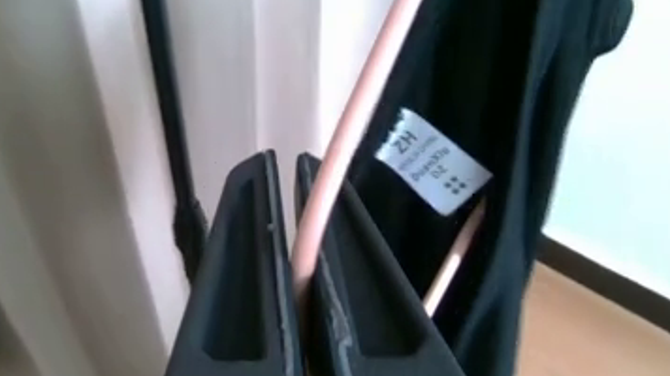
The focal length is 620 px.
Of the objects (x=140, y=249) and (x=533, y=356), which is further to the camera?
(x=533, y=356)

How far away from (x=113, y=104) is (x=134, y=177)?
4.03 inches

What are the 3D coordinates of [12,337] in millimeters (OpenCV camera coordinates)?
(-372, 173, 657)

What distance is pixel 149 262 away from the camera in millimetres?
814

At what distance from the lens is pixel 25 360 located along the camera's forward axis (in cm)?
68.9

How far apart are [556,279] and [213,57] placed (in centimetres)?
121.0

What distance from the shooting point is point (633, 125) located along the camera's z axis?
135.5cm

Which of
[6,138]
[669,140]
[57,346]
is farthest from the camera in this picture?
[669,140]

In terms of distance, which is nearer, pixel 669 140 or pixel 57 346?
pixel 57 346

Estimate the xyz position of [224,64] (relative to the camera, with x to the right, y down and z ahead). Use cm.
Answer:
(-14.0, -15.5, 76.2)

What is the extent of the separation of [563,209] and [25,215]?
1.262 meters

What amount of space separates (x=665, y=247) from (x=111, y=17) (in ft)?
4.213

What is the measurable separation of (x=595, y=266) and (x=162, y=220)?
115.6cm

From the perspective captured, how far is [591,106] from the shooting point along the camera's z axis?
4.528 feet

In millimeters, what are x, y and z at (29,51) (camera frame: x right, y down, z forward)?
(-300, -135, 568)

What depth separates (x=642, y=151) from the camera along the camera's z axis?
136.9 cm

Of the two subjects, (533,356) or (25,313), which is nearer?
(25,313)

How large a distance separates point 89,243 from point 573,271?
126.0 centimetres

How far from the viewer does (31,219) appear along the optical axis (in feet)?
2.172

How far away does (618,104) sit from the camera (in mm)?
1353

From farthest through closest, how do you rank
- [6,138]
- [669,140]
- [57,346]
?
1. [669,140]
2. [57,346]
3. [6,138]

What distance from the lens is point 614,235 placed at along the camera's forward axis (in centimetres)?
150.8

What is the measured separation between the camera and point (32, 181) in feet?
2.090
